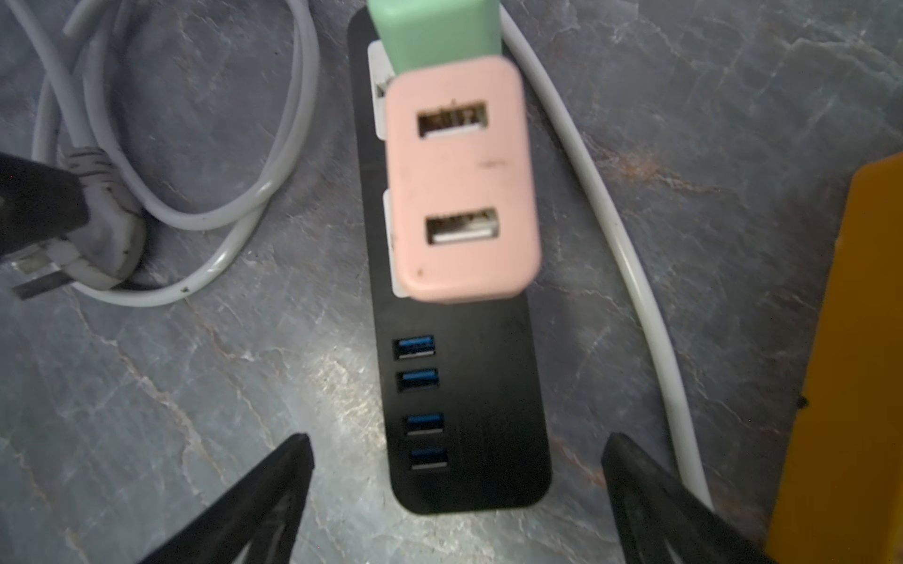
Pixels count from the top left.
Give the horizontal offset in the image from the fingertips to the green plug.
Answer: 4mm left
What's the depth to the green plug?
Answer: 63mm
